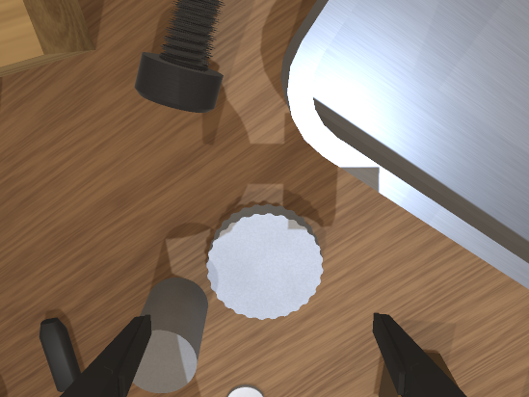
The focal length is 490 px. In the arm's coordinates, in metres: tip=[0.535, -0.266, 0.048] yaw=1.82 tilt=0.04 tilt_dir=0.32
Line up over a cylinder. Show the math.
Cylinder: at (172, 335)
Going straight down, the gripper lands at: (262, 248)
Offset right in the image ≈ -0.034 m
Offset up in the image ≈ -0.022 m
Image right, in the arm's axes = (cos(yaw), sin(yaw)) = (cos(1.82), sin(1.82)) = (-0.247, 0.969)
Image up, in the arm's axes = (-sin(yaw), cos(yaw)) = (-0.969, -0.247)
Move = offset right * image right + offset up * image up = -0.034 * (-0.247, 0.969) + (-0.022) * (-0.969, -0.247) = (0.030, -0.028) m
Target = tip + move = (0.535, -0.266) + (0.030, -0.028) = (0.565, -0.294) m
Length of the move = sqrt(0.030^2 + (-0.028)^2) = 0.041 m
Lined up before moving (within 0.02 m)? 0.041 >= 0.02, so no
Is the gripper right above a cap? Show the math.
Cap: at (264, 262)
Going straight down, the gripper lands at: (262, 248)
Offset right in the image ≈ 0.001 m
Offset up in the image ≈ -0.007 m
Image right, in the arm's axes = (cos(yaw), sin(yaw)) = (cos(1.82), sin(1.82)) = (-0.247, 0.969)
Image up, in the arm's axes = (-sin(yaw), cos(yaw)) = (-0.969, -0.247)
Move = offset right * image right + offset up * image up = 0.001 * (-0.247, 0.969) + (-0.007) * (-0.969, -0.247) = (0.007, 0.003) m
Target = tip + move = (0.535, -0.266) + (0.007, 0.003) = (0.542, -0.263) m
Length of the move = sqrt(0.007^2 + 0.003^2) = 0.008 m
Lined up (within 0.02 m)? 0.008 < 0.02, so yes
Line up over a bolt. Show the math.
Bolt: at (187, 49)
Going straight down, the gripper lands at: (262, 248)
Offset right in the image ≈ -0.028 m
Offset up in the image ≈ 0.082 m
Image right, in the arm's axes = (cos(yaw), sin(yaw)) = (cos(1.82), sin(1.82)) = (-0.247, 0.969)
Image up, in the arm's axes = (-sin(yaw), cos(yaw)) = (-0.969, -0.247)
Move = offset right * image right + offset up * image up = -0.028 * (-0.247, 0.969) + 0.082 * (-0.969, -0.247) = (-0.073, -0.047) m
Target = tip + move = (0.535, -0.266) + (-0.073, -0.047) = (0.462, -0.313) m
Length of the move = sqrt((-0.073)^2 + (-0.047)^2) = 0.087 m
Lined up before moving (within 0.02 m)? 0.087 >= 0.02, so no
